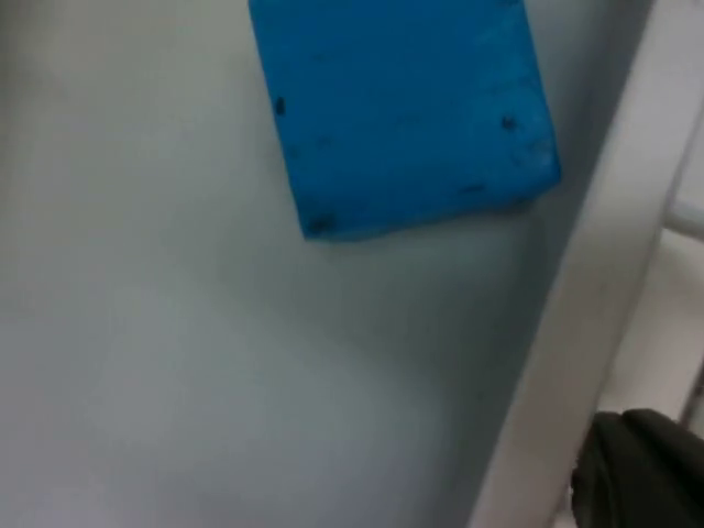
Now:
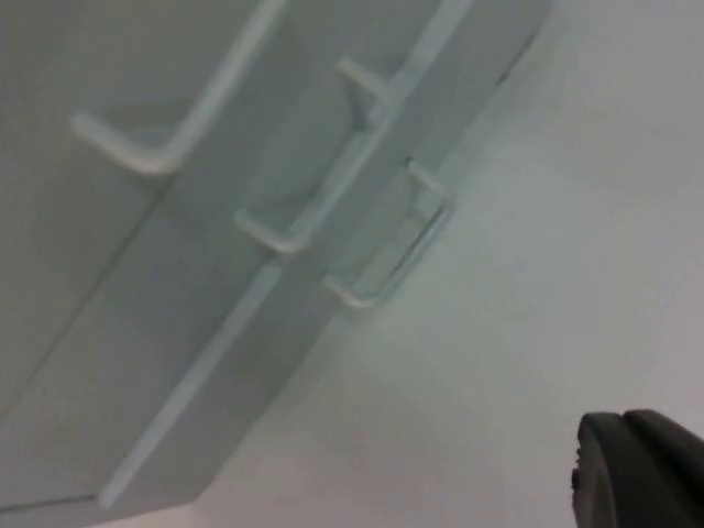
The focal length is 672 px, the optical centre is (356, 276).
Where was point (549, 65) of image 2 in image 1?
out of view
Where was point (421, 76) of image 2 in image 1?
out of view
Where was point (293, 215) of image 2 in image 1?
out of view
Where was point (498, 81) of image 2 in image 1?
out of view
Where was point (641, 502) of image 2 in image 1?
on the gripper
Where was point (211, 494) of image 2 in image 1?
out of view
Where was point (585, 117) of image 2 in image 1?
out of view
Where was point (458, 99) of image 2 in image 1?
out of view
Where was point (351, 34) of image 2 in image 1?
out of view
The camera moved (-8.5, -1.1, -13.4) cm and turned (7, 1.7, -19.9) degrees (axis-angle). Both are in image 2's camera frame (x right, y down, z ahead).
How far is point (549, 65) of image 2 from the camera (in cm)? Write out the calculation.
In image 1: out of view, so can't triangulate
Estimated depth ≈ 34.9 cm
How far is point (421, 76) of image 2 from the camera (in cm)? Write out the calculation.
In image 1: out of view, so can't triangulate
Estimated depth ≈ 26.5 cm
